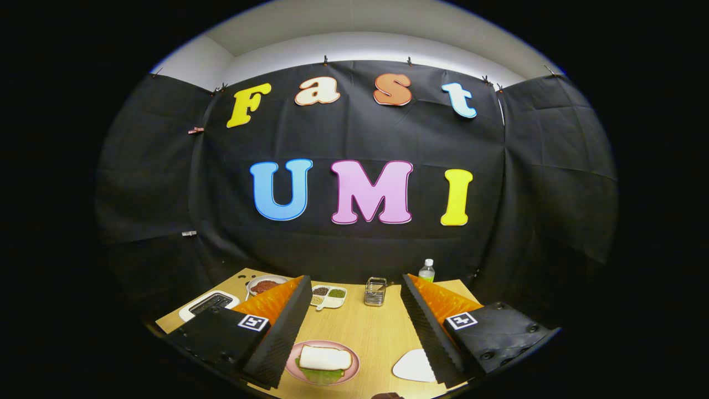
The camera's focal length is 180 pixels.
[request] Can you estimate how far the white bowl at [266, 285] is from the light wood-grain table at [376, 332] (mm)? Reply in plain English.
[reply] The direct distance between the light wood-grain table at [376, 332] and the white bowl at [266, 285] works out to 518 mm.
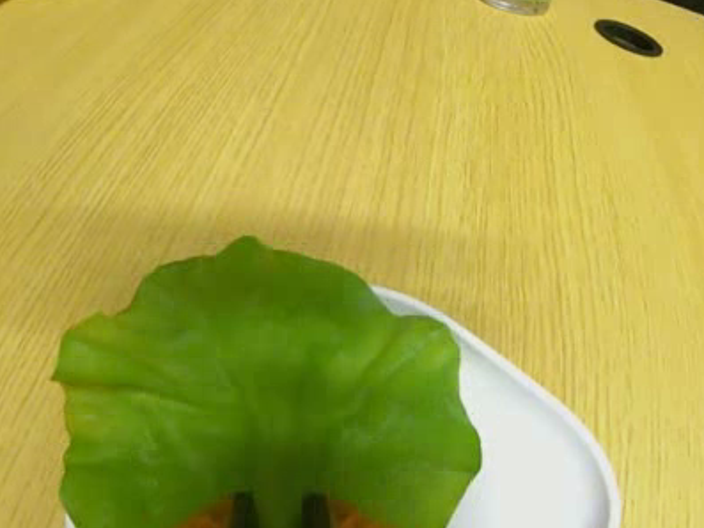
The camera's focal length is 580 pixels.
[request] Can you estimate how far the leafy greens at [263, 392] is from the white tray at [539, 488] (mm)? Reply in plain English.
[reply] The direct distance between the white tray at [539, 488] and the leafy greens at [263, 392] works out to 91 mm.
